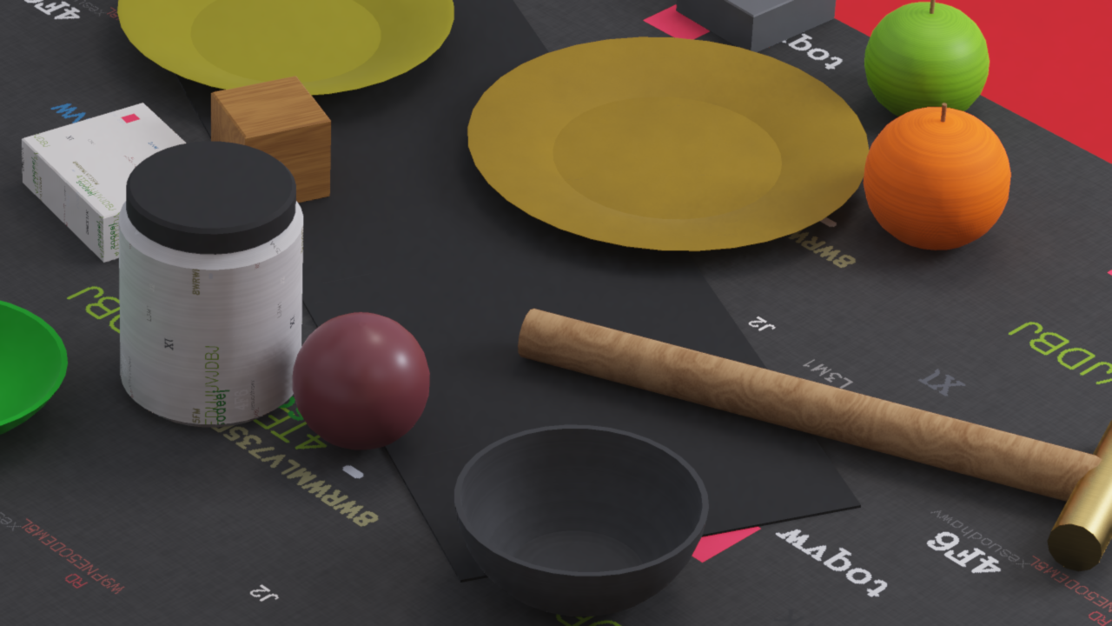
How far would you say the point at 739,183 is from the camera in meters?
2.510

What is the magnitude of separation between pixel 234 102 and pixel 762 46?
1.074 ft

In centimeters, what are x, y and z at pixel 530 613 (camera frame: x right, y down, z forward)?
(-1.2, 14.0, 220.4)

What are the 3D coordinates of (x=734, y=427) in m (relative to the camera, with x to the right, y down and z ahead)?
(0.088, 0.056, 2.332)

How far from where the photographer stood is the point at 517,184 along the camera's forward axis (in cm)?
248.4

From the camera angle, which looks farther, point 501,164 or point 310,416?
point 501,164

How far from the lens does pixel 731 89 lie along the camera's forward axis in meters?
2.581

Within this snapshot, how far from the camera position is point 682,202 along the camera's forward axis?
249.3cm

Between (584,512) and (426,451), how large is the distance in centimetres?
9.8

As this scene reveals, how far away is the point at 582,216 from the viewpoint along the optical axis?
2.464 metres

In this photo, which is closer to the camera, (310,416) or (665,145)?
(310,416)

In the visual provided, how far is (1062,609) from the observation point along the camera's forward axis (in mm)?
2224

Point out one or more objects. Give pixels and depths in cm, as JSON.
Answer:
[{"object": "ball", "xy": [360, 381], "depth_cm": 226.0}, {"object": "block", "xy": [279, 129], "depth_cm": 245.3}]

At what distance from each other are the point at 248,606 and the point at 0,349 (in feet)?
0.754

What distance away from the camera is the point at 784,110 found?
8.408 feet

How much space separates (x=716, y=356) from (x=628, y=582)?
252 millimetres

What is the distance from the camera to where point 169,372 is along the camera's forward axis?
90.35 inches

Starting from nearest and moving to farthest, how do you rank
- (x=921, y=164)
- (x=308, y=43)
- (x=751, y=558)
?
1. (x=751, y=558)
2. (x=921, y=164)
3. (x=308, y=43)
